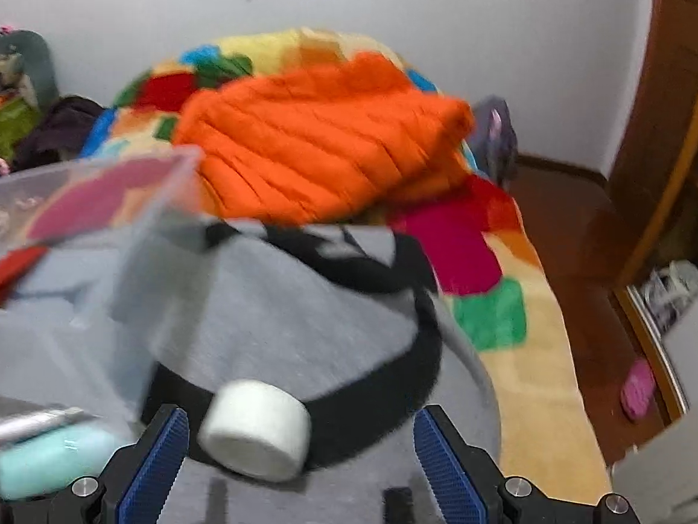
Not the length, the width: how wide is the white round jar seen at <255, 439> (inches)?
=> Just about 1.6 in.
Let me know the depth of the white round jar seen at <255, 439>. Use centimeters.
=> I'd say 12.4 cm.
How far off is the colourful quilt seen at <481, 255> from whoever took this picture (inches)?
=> Estimated at 17.5 in.
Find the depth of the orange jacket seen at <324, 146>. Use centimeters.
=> Maybe 43.4 cm.
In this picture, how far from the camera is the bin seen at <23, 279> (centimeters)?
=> Maybe 24.1 cm.
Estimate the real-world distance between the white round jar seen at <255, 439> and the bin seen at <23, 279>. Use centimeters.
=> The distance is about 24.9 cm.
